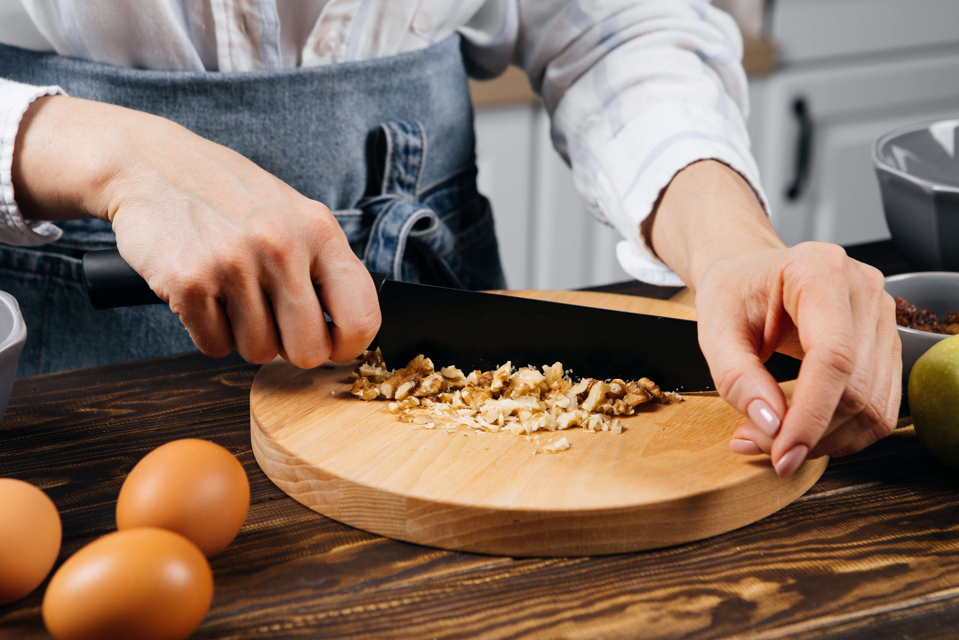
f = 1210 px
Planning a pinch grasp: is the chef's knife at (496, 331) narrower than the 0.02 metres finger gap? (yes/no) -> no
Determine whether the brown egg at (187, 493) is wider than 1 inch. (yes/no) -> yes
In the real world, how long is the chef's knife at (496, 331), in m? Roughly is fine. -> 0.38 metres
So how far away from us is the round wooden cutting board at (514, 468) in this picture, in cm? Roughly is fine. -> 55 centimetres
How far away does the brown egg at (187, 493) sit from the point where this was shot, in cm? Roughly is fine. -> 48 centimetres
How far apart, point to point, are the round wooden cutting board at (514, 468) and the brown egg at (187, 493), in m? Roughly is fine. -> 0.15 metres
